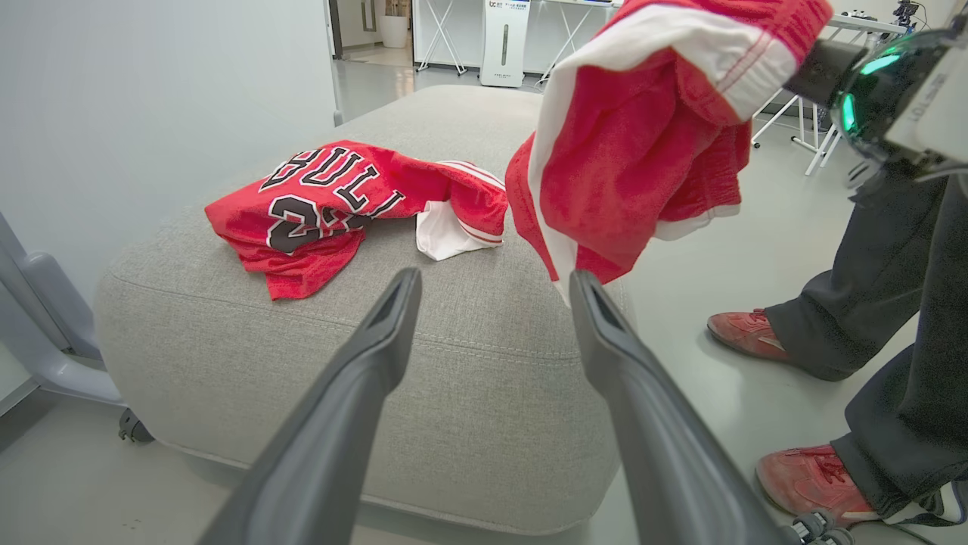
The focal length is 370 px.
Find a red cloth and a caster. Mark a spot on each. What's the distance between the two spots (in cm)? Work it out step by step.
Red cloth: pixel (293, 218), depth ≈ 29.7 cm
Caster: pixel (132, 430), depth ≈ 48.9 cm
Difference in the image plane ≈ 43.0 cm
Depth difference = 48.9 − 29.7 = 19.2 cm
Straight-line distance = √(difference in the image plane² + depth difference²) = √(43.0² + 19.2²) = 47.1 cm
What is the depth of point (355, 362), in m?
0.073
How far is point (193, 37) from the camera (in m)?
0.687
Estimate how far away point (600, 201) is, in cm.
15.8
